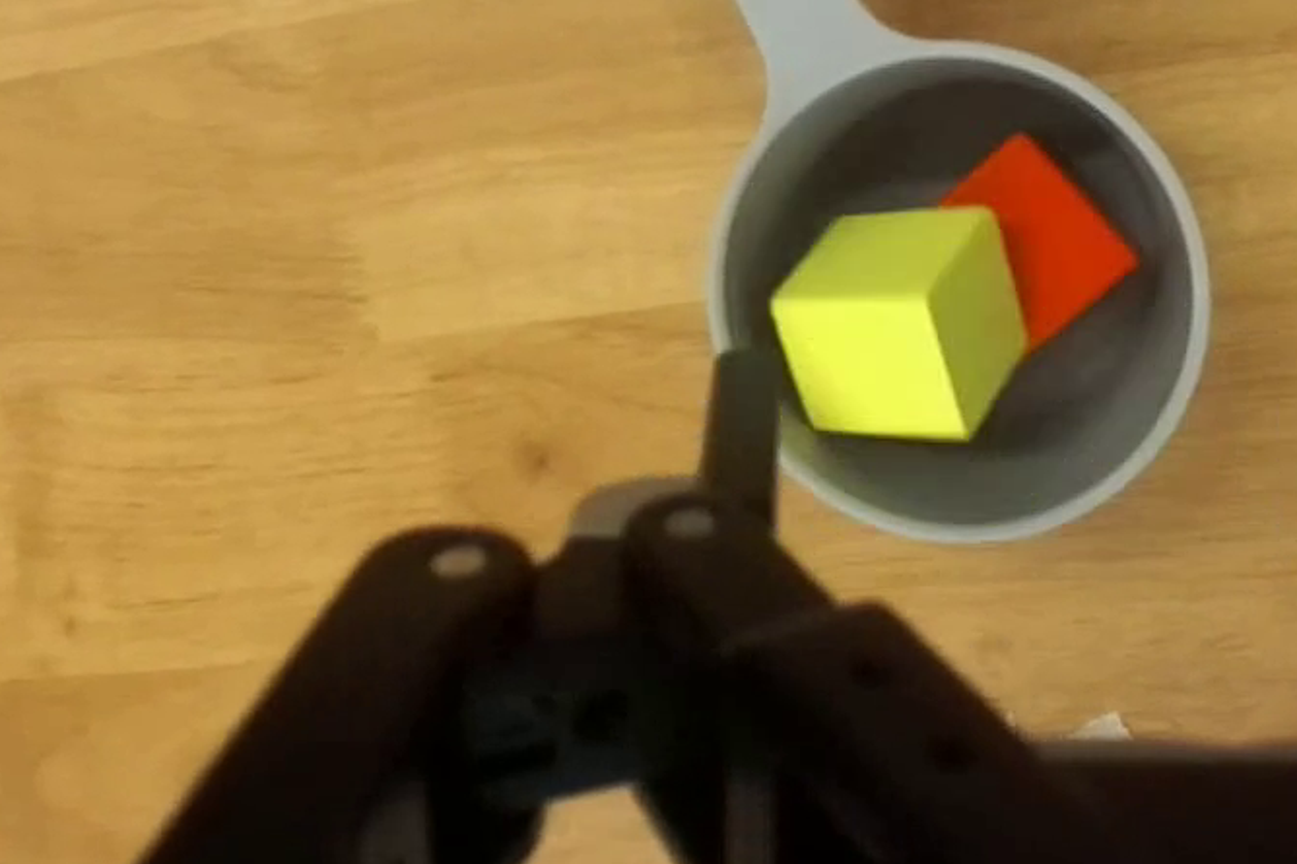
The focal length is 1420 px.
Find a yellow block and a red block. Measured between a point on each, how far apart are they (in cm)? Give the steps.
Yellow block: at (878, 350), depth: about 24.4 cm
Red block: at (1063, 245), depth: about 26.3 cm
Difference in the image plane: about 4.0 cm
Depth difference = 26.3 - 24.4 = 1.9 cm
Total distance = sqrt(difference in the image plane^2 + depth difference^2) = sqrt(4.0^2 + 1.9^2) = 4.4 cm
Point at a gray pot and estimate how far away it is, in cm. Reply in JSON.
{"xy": [1094, 418], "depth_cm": 27.4}
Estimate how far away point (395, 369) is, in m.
0.34
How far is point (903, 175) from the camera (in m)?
0.29
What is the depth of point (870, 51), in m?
0.24
